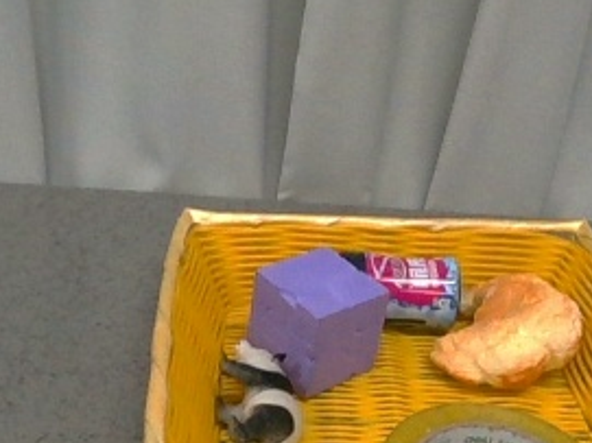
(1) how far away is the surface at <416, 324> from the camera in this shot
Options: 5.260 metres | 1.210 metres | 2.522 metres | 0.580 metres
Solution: 0.580 metres
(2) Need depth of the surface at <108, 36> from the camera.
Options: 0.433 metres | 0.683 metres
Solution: 0.683 metres
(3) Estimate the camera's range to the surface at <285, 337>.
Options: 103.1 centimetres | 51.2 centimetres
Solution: 51.2 centimetres
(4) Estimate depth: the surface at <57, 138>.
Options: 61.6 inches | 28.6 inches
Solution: 28.6 inches
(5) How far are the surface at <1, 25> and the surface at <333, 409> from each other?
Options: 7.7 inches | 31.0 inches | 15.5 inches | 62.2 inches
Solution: 15.5 inches
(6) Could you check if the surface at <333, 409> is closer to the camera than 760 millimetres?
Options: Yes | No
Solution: Yes
